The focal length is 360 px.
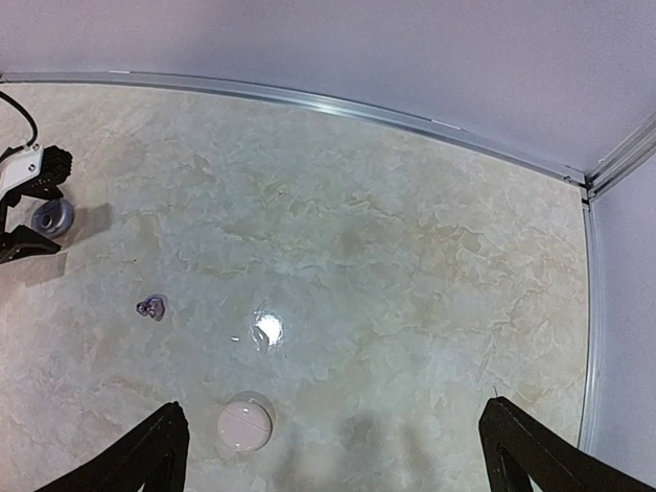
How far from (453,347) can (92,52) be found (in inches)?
26.36

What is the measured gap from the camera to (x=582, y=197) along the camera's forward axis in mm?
443

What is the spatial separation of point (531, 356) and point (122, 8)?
0.674m

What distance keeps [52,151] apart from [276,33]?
0.938ft

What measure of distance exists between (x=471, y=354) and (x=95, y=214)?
460 millimetres

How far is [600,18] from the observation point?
0.239 m

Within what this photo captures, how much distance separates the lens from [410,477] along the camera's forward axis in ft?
0.964

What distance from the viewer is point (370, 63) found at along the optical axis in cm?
39.6

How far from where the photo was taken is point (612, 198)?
0.428m

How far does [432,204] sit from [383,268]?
0.334 feet

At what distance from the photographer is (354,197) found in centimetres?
39.7

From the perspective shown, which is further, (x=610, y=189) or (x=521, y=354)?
(x=610, y=189)

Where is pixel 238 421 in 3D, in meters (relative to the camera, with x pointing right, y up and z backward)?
(-0.081, -0.160, -0.291)

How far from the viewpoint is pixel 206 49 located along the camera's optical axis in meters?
0.416

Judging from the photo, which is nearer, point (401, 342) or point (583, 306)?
point (401, 342)

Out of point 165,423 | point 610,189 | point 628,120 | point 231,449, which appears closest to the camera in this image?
point 165,423

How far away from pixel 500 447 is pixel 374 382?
10.21 inches

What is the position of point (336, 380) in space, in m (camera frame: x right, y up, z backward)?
(0.008, -0.129, -0.326)

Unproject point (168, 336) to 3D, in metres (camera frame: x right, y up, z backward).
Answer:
(-0.161, -0.092, -0.329)

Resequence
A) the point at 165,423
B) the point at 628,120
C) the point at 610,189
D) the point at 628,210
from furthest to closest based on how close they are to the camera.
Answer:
the point at 610,189, the point at 628,210, the point at 628,120, the point at 165,423

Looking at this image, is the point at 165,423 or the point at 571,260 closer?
the point at 165,423

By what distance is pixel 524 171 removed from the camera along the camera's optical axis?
17.05 inches

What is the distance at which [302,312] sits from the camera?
34.8cm
